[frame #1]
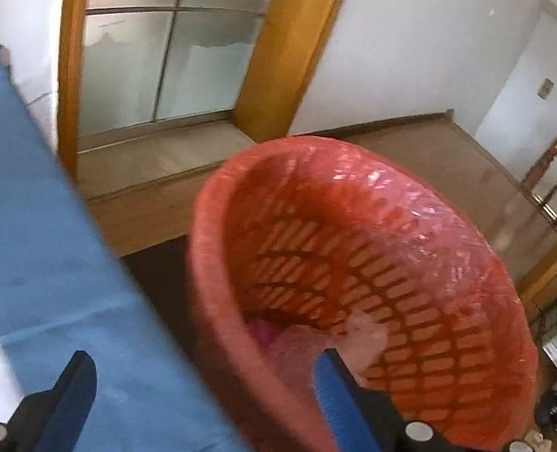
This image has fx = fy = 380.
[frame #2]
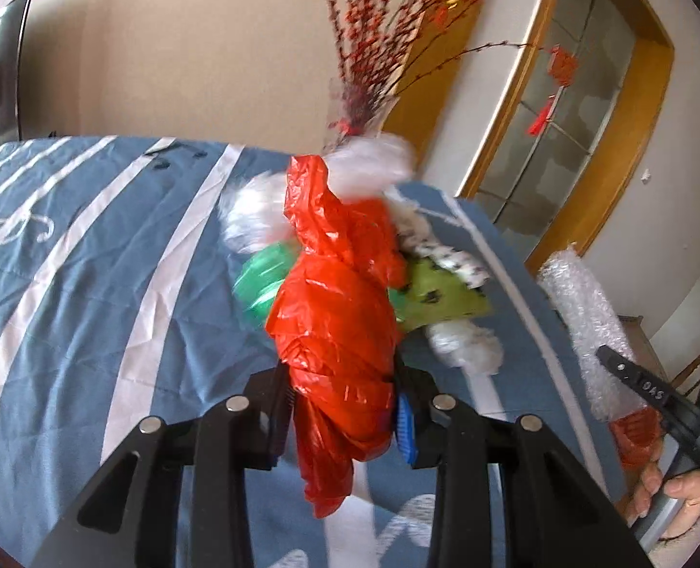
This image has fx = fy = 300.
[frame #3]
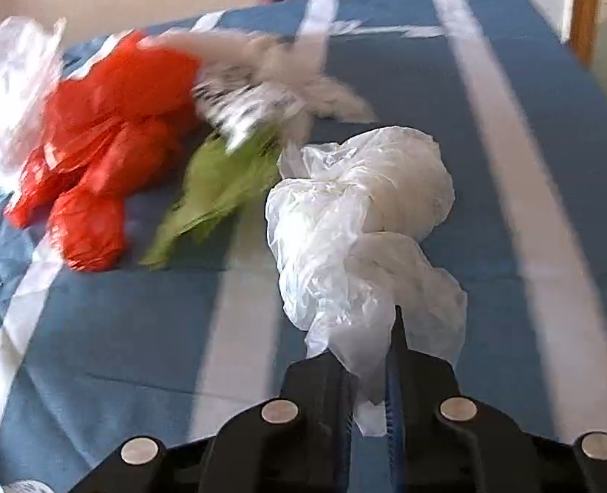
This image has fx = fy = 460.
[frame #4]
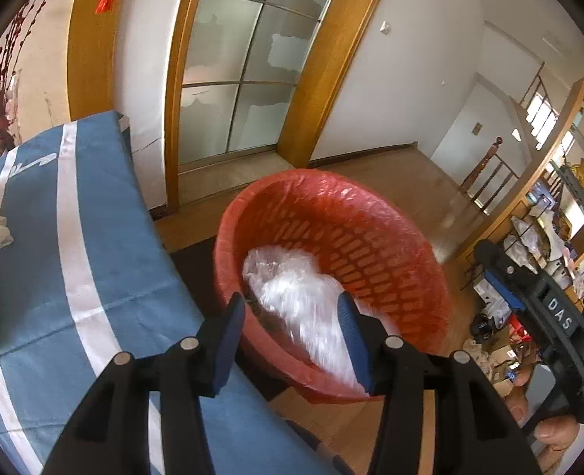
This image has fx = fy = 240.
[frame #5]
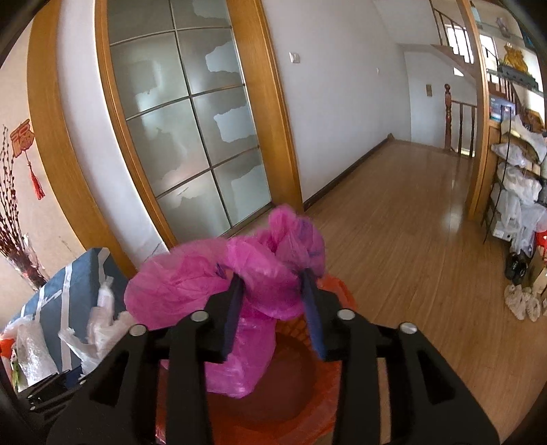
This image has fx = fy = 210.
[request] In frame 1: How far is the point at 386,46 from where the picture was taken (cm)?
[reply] Around 178 cm.
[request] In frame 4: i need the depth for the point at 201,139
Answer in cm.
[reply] It's roughly 125 cm from the lens.
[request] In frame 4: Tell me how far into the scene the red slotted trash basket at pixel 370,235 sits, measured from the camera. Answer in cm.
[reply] That's 36 cm.
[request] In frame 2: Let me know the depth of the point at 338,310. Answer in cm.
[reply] Roughly 9 cm from the viewpoint.
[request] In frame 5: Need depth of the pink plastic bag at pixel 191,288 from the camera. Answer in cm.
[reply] About 12 cm.
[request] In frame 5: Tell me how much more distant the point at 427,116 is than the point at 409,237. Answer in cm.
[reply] 207 cm.
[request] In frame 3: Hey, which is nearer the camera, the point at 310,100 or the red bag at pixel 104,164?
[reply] That's the red bag at pixel 104,164.
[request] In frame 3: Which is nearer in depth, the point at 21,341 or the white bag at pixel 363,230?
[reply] Looks like the white bag at pixel 363,230.
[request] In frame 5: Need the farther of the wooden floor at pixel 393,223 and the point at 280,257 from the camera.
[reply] The wooden floor at pixel 393,223 sits farther back.
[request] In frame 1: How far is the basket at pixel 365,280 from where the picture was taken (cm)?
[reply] Roughly 41 cm.
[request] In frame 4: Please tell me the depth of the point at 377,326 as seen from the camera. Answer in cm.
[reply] Close to 9 cm.
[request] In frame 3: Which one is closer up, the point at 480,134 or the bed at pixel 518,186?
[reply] Closer: the bed at pixel 518,186
